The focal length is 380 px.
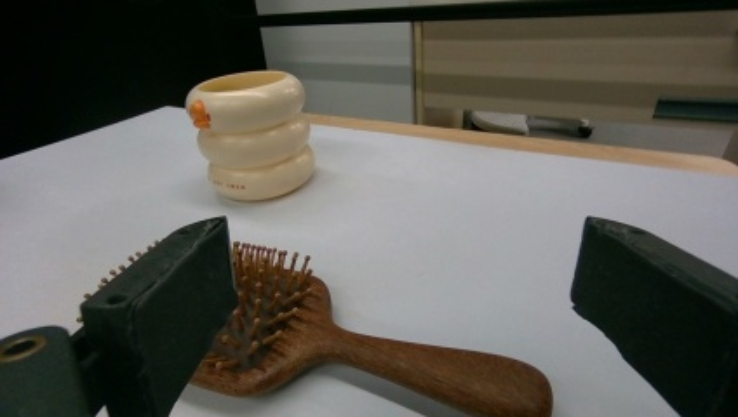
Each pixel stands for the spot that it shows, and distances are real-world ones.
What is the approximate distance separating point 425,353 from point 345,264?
9.9cm

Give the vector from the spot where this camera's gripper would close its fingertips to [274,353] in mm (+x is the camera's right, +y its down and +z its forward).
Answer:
(-54, 64, 69)

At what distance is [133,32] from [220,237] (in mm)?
1176

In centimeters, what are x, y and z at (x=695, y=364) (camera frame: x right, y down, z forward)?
(5.6, 2.7, 6.5)

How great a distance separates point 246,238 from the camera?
29.5cm

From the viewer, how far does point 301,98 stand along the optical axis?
33.1 centimetres

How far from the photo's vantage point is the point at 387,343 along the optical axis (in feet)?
0.593

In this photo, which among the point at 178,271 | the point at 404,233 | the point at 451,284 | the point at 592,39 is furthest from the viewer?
the point at 592,39

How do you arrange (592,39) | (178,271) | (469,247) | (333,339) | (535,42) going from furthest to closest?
(535,42), (592,39), (469,247), (333,339), (178,271)

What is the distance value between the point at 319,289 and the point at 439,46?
4.563ft

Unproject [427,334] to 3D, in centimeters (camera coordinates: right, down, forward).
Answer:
(3.1, 6.8, 20.2)

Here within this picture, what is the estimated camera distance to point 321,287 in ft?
0.720

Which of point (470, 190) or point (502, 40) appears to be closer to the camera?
point (470, 190)

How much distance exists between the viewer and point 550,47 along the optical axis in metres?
1.226

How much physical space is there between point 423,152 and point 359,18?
925 mm

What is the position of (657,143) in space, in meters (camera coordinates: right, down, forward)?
(1.040, -0.234, 1.352)

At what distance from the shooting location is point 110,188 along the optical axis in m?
0.395

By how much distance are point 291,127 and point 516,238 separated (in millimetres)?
205

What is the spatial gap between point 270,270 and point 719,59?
1.375 m

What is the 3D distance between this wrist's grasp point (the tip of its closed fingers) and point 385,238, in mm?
169

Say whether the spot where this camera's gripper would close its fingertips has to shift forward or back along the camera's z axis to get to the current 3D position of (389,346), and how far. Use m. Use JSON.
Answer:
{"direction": "forward", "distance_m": 0.066}

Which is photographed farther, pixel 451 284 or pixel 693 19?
pixel 693 19

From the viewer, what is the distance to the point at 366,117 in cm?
169.3

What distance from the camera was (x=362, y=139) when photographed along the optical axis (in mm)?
464

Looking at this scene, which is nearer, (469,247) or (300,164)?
(469,247)

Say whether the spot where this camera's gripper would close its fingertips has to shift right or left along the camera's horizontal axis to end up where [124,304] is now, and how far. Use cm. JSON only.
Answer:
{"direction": "left", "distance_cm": 4.5}

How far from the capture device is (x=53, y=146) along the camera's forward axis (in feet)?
1.744
